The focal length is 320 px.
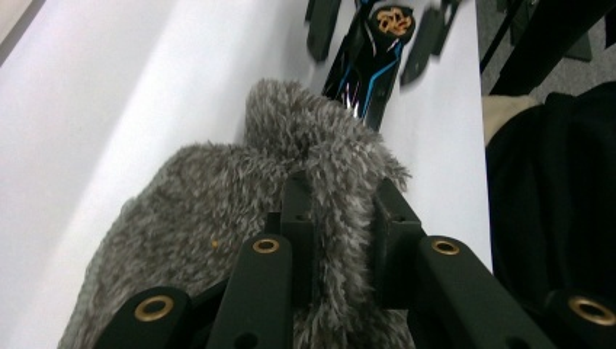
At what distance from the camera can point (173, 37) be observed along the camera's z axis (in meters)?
0.221

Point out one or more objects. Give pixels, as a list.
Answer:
- grey pouch (218, 211)

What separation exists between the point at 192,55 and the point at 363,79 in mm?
134

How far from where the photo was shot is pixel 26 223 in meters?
0.168

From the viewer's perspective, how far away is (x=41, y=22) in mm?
216

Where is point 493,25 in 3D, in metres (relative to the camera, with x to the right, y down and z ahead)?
(0.704, -0.568, 1.191)

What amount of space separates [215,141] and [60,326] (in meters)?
0.121

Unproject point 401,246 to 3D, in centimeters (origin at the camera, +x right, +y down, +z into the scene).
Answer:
(2.2, 1.7, 7.6)

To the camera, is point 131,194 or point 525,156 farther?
point 525,156

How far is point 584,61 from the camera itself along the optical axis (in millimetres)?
1154

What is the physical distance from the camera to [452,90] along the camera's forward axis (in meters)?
0.224

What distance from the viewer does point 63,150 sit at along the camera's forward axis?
0.185 metres

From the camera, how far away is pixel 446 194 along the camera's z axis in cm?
19.4

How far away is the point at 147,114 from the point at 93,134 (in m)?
0.033

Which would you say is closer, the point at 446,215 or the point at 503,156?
the point at 446,215

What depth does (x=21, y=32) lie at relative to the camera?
0.696 feet

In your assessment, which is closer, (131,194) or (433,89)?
(131,194)

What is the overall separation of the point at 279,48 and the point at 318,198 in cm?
16.9
